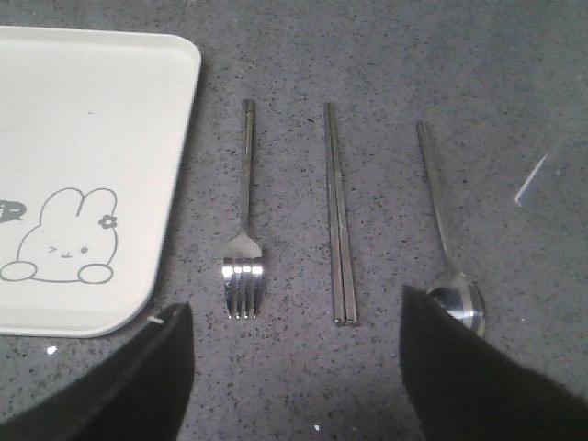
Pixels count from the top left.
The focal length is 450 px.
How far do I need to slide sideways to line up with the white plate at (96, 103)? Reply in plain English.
For the white plate: 158 mm to the left.

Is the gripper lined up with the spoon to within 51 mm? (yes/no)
No

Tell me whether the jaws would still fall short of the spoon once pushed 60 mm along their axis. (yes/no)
Yes

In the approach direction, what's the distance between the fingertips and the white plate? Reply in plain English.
About 266 mm, forward only.

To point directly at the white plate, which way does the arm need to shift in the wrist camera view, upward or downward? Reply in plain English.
In the picture, up.

